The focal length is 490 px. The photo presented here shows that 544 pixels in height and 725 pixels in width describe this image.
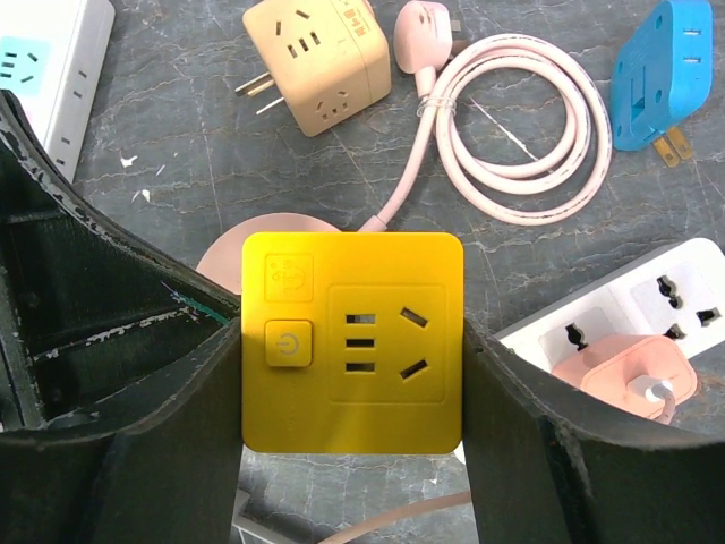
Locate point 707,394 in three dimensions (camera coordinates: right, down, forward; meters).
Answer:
(0.181, 0.064, 0.255)

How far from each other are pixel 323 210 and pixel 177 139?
102mm

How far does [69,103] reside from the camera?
0.284 metres

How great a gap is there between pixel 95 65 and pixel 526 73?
0.854 ft

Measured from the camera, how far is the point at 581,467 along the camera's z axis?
0.213 feet

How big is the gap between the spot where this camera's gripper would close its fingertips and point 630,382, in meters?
0.117

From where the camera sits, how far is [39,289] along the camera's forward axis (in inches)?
5.42

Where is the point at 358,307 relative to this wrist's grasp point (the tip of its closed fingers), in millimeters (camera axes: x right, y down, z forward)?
(2, -8, -21)

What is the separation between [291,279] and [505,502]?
7.2 centimetres

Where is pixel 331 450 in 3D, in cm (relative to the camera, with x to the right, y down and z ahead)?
(-0.8, 4.7, 12.7)

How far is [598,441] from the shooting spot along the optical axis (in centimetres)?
6.1

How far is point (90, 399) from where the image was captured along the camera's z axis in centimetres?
15.0

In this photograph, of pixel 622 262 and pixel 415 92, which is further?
pixel 415 92

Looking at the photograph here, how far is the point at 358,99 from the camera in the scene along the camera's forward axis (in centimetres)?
26.8

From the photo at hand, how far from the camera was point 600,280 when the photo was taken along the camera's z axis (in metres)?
0.257

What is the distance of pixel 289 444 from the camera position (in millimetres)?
130

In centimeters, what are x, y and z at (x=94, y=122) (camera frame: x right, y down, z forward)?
(-16.8, -9.4, 30.4)

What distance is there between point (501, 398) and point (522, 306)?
17.9 cm

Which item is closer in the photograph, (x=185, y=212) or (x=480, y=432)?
(x=480, y=432)

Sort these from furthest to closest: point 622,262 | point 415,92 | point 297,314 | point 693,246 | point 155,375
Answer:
point 415,92 > point 622,262 > point 693,246 > point 297,314 > point 155,375

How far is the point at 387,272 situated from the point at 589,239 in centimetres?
18.4

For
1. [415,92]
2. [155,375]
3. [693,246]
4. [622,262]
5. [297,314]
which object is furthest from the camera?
[415,92]

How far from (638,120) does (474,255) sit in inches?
4.12

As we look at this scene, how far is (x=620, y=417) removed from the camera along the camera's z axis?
0.255 feet

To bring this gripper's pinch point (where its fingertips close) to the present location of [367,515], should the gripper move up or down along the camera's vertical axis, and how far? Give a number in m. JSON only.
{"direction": "down", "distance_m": 0.114}

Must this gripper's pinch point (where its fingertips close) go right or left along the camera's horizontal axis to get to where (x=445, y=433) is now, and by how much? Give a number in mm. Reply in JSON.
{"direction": "right", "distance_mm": 25}

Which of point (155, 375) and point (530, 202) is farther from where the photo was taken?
point (530, 202)
